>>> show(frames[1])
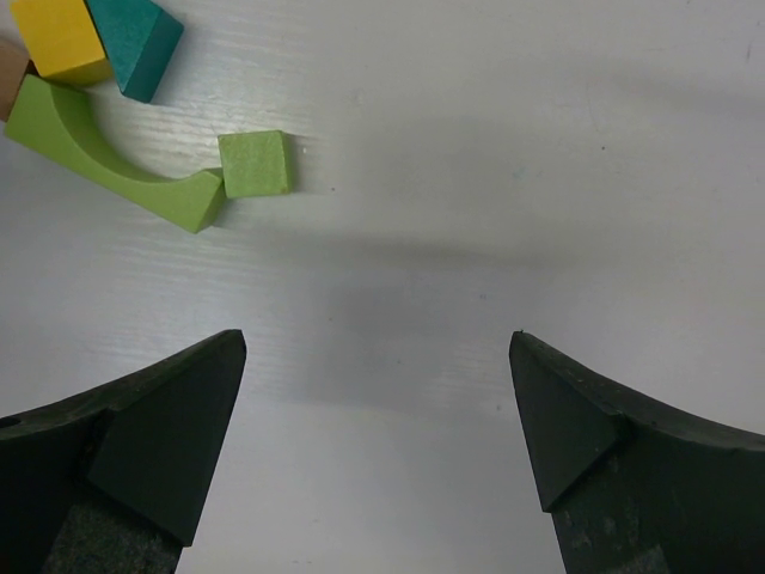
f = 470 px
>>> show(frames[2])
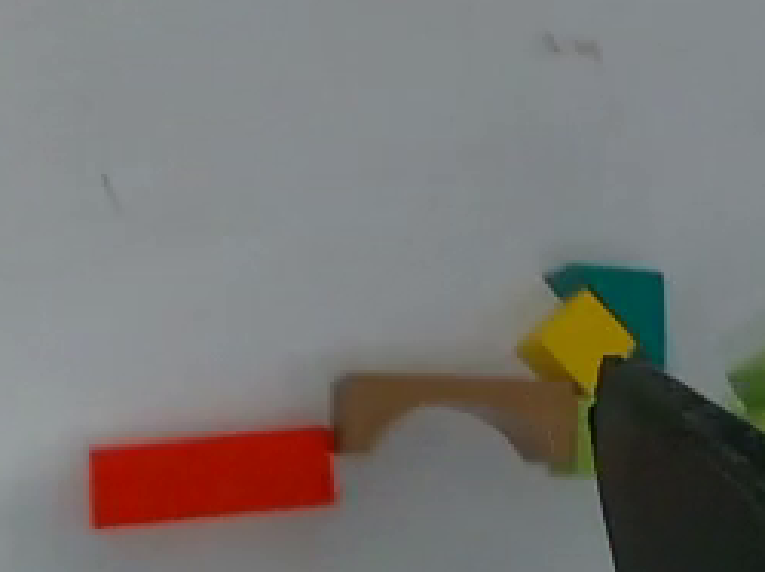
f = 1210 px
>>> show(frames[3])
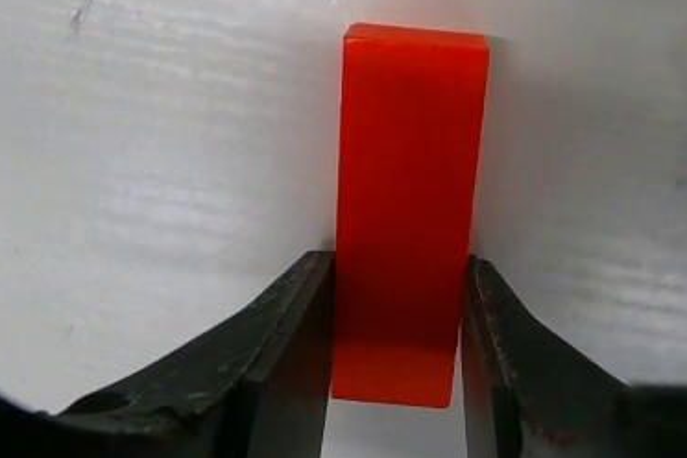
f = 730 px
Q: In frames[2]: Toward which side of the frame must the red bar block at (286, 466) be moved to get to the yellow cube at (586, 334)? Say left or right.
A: Right.
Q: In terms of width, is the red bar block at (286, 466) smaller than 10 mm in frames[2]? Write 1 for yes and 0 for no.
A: 0
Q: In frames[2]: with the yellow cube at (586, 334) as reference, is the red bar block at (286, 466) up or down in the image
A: Down.
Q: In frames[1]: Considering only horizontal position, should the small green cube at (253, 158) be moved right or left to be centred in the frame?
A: Right.
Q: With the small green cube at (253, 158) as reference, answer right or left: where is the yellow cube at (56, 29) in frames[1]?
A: Left.
